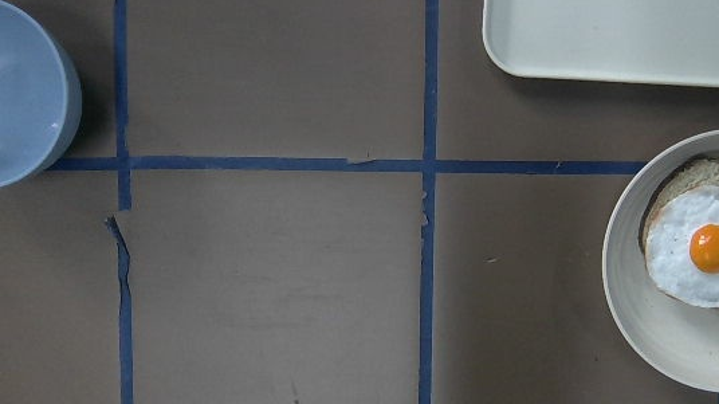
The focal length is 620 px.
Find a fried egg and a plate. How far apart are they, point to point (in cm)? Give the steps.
Fried egg: at (707, 239), depth: about 45.4 cm
Plate: at (699, 346), depth: about 49.0 cm
Gap across the image: about 8.5 cm
Depth gap = 49.0 - 45.4 = 3.6 cm
Total distance = sqrt(gap across the image^2 + depth gap^2) = sqrt(8.5^2 + 3.6^2) = 9.2 cm
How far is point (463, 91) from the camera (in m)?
0.484
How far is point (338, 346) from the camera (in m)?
0.499
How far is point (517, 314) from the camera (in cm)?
49.5
